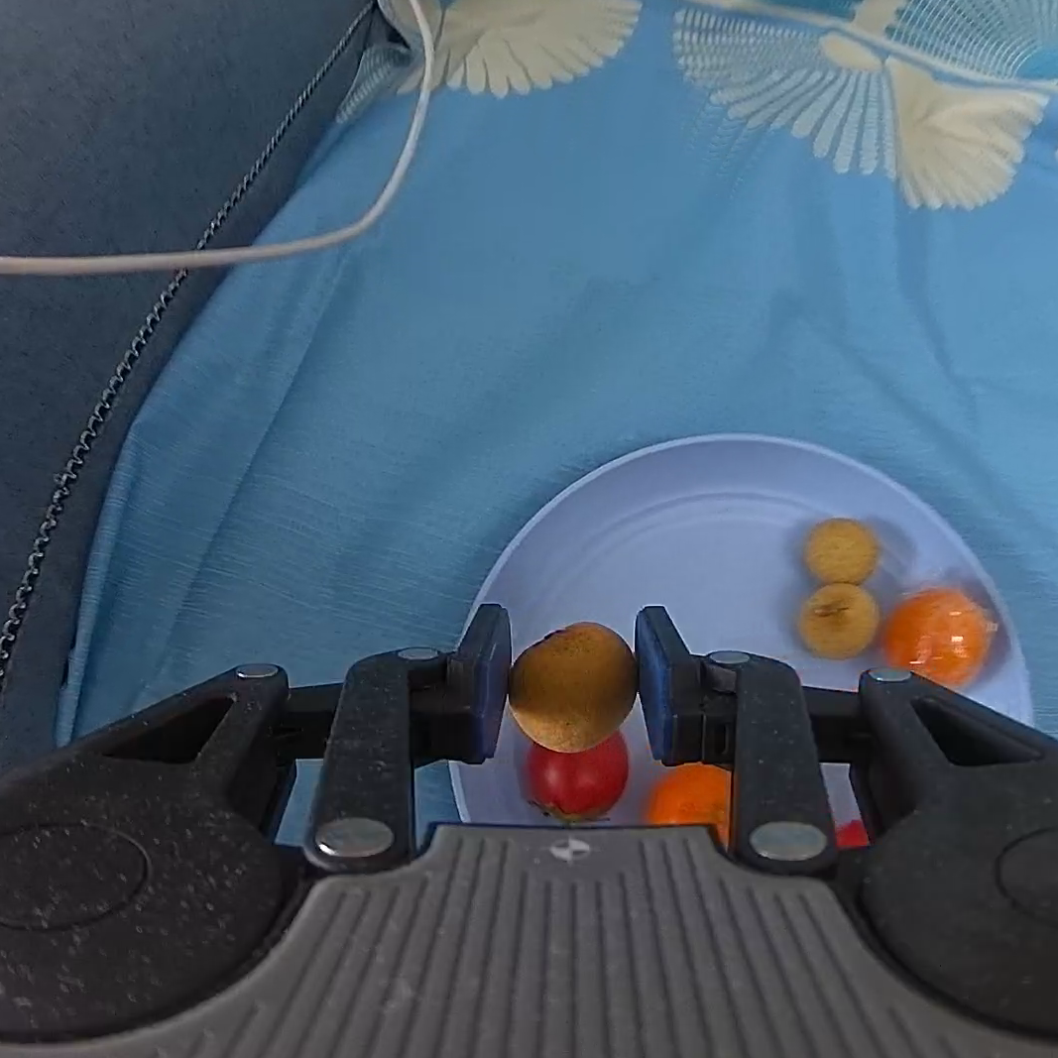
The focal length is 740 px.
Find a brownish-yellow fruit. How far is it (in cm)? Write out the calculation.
Pixel: (572, 688)
Edges: (519, 725), (631, 651)
Apparent size = √((631 − 519)² + (725 − 651)²) = 134 px
Actual size ≈ 2.5 cm
Depth = focal length × actual size / apparent size = 740 × 2.5 / 134 = 13.8 cm
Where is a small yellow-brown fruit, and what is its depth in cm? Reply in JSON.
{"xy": [842, 549], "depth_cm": 23.4}
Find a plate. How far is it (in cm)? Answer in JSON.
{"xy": [698, 527], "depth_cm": 24.9}
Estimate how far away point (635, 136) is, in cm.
36.5
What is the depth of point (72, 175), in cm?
18.5
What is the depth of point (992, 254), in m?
0.346
